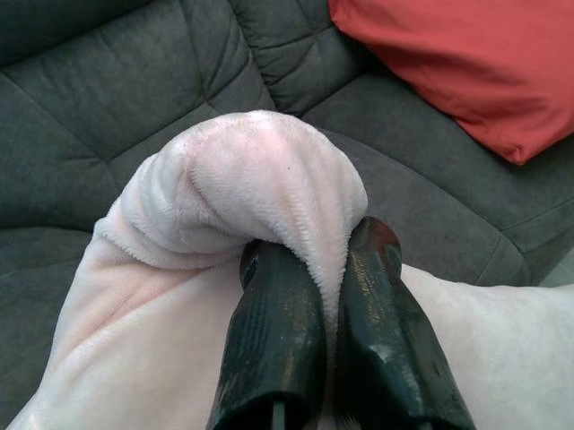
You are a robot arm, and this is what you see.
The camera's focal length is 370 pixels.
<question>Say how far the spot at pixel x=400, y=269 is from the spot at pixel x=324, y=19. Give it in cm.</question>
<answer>approx. 82.8cm</answer>
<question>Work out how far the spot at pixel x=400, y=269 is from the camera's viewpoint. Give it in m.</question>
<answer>approx. 0.076m</answer>
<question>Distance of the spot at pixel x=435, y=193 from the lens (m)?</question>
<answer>approx. 0.546m</answer>
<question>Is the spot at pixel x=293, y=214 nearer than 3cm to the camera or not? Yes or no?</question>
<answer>no</answer>
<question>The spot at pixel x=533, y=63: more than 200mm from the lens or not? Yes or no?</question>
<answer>yes</answer>
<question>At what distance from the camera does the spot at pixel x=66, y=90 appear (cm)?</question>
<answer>approx. 57.2cm</answer>
